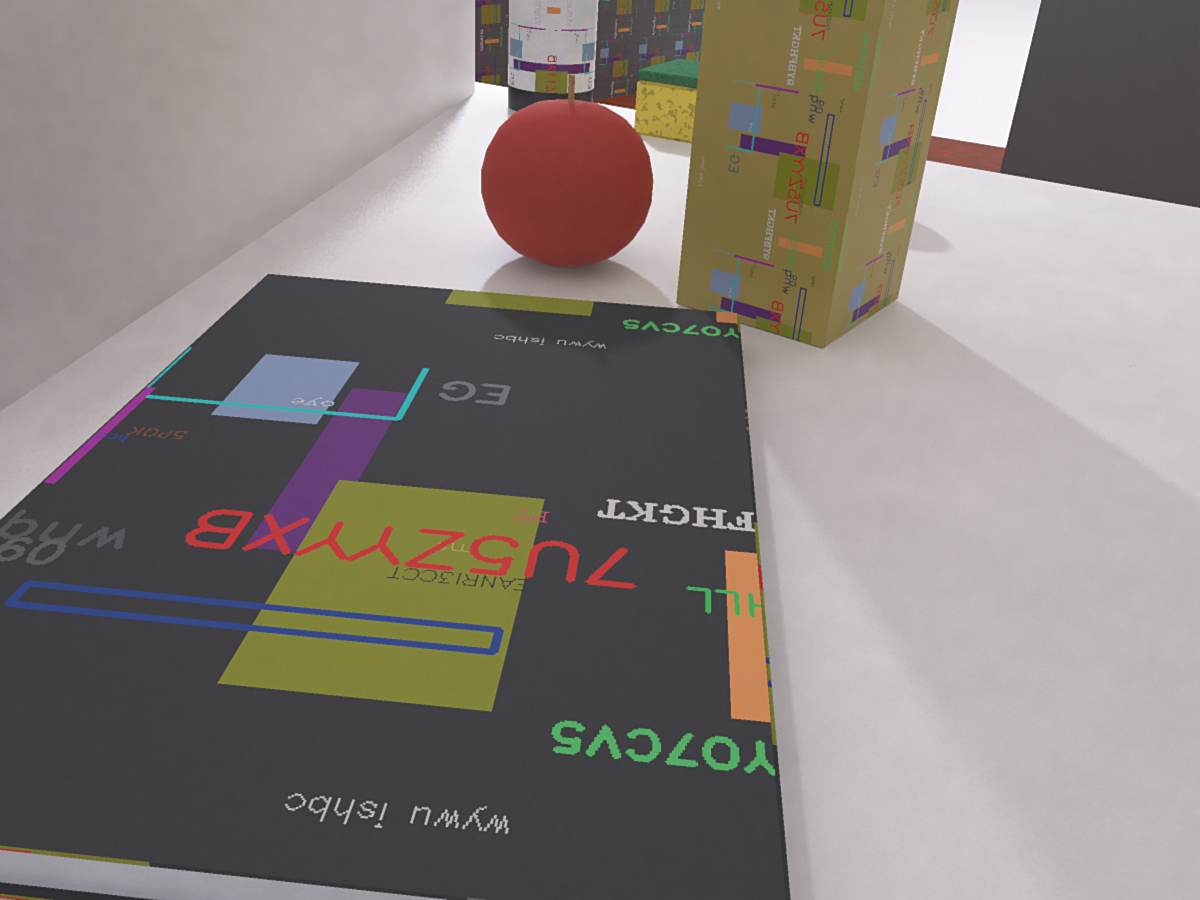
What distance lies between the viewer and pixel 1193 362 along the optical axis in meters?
0.38

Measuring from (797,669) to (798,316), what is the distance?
182 millimetres

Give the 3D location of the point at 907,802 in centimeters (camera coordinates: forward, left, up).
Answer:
(19.0, -5.6, -6.4)

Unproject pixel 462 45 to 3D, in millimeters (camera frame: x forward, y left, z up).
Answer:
(709, 93, 274)

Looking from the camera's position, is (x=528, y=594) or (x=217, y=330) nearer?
(x=528, y=594)

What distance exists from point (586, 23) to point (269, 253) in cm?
34.0

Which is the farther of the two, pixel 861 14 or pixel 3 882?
pixel 861 14

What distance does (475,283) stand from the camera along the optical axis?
41.2 cm

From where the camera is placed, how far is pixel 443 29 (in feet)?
2.17

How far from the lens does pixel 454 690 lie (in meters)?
0.19

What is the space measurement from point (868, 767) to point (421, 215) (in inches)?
14.17

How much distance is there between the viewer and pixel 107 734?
0.18 m

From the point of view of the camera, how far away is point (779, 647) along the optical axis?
0.23m

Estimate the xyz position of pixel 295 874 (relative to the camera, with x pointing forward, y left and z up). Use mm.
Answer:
(155, 45, -63)

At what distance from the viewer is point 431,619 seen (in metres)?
0.21

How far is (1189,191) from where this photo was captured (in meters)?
1.70

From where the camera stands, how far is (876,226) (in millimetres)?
375

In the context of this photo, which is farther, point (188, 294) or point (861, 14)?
point (188, 294)

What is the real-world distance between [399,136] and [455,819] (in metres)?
0.51

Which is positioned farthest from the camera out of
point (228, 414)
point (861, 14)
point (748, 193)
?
point (748, 193)

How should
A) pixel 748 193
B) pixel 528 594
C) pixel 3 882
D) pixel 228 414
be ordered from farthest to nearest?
pixel 748 193
pixel 228 414
pixel 528 594
pixel 3 882

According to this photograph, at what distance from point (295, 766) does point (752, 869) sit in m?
0.08

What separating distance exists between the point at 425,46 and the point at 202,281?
299mm
